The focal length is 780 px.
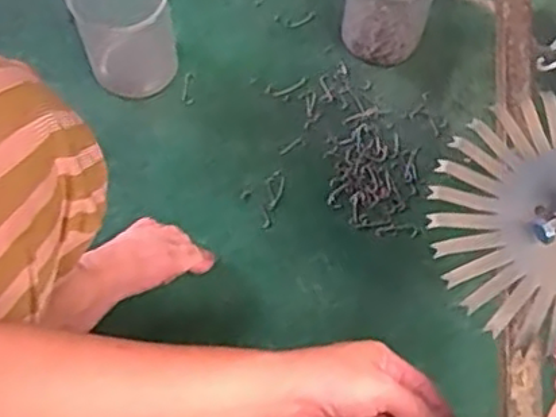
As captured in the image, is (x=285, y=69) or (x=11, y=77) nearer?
(x=11, y=77)

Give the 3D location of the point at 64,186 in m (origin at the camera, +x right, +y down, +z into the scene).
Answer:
(-0.131, -0.013, 0.494)

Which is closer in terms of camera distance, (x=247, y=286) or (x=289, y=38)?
(x=247, y=286)

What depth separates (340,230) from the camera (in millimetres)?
865

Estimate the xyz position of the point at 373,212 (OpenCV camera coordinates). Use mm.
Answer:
(107, 4, 869)

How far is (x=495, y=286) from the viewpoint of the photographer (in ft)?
1.738

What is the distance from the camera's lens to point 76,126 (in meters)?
0.510

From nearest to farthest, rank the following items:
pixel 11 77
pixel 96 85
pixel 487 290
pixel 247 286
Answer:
1. pixel 11 77
2. pixel 487 290
3. pixel 247 286
4. pixel 96 85

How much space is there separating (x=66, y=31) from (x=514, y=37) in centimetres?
51.4

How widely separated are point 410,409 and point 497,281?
109 millimetres

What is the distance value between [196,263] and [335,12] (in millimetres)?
375

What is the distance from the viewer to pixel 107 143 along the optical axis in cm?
88.3

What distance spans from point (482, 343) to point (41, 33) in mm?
614

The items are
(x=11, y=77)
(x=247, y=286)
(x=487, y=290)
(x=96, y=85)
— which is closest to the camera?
(x=11, y=77)

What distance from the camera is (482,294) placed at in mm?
527

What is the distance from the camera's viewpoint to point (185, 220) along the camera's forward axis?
854 mm

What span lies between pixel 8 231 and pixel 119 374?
0.100 m

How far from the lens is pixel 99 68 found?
93.1cm

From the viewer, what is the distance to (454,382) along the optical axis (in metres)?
0.796

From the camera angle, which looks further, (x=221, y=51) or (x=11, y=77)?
(x=221, y=51)

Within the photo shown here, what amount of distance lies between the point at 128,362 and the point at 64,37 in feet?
1.934

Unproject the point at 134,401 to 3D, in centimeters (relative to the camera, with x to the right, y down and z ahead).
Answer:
(-7.9, 10.7, 44.2)

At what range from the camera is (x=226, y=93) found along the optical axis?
926 mm
